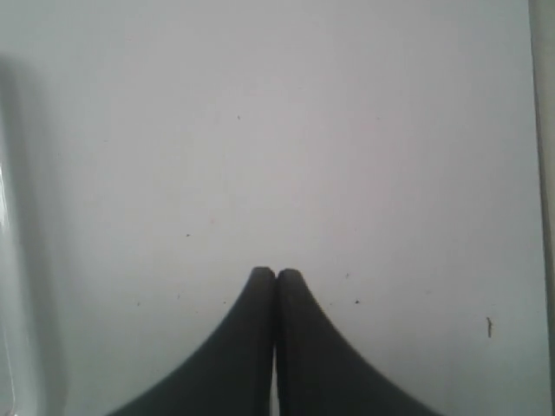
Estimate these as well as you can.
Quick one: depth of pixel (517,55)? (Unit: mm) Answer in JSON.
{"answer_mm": 391}
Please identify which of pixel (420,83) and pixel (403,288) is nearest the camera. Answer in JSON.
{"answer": "pixel (403,288)"}
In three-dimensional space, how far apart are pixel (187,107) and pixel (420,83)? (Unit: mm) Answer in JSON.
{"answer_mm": 193}
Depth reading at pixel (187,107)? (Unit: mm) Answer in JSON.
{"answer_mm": 308}
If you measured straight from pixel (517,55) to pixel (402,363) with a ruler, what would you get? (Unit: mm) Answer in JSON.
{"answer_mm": 291}
